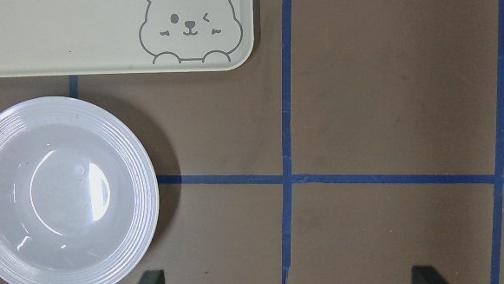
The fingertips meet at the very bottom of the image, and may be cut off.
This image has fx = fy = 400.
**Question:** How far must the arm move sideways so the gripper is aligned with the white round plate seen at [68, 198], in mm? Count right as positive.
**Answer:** -230

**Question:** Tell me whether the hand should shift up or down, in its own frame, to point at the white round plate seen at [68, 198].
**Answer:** down

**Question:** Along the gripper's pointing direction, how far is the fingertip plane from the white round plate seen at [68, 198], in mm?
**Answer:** 300

